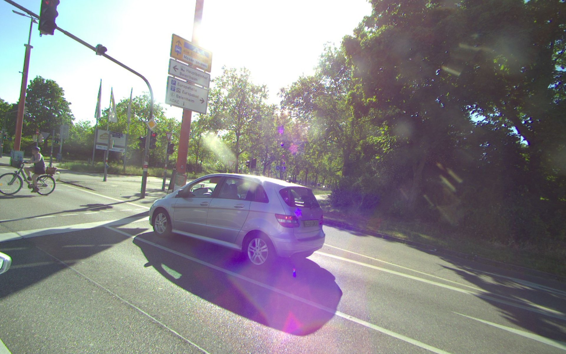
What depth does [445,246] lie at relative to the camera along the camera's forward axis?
9971mm

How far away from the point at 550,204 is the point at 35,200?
18903mm

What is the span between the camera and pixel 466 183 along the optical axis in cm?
1425

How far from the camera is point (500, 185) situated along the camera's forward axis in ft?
42.8

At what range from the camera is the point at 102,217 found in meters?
8.00

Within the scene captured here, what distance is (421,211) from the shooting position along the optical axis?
13380 mm

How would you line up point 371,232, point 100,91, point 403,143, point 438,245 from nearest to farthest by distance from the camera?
point 438,245
point 371,232
point 403,143
point 100,91

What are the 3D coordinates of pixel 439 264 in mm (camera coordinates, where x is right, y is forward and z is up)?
(4133, 7731, -2030)

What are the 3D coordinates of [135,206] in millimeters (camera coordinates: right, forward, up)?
(-5819, 11347, -790)

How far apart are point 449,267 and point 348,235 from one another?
385 cm

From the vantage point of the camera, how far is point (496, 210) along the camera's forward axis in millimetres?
11520

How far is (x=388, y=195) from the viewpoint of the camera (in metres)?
15.6

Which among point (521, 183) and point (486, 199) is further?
point (521, 183)

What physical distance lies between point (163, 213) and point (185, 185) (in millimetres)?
860

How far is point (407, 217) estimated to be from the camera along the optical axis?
13.8 m

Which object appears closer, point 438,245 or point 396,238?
point 438,245

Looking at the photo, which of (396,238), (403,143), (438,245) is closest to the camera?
(438,245)

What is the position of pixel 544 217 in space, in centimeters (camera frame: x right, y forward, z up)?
(1007, 1126, -121)

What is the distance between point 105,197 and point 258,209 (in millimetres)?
10590

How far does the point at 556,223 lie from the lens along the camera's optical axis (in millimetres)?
10463

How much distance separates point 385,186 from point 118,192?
14.4 meters

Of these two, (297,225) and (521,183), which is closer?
(297,225)

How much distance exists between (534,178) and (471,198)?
4.01 meters
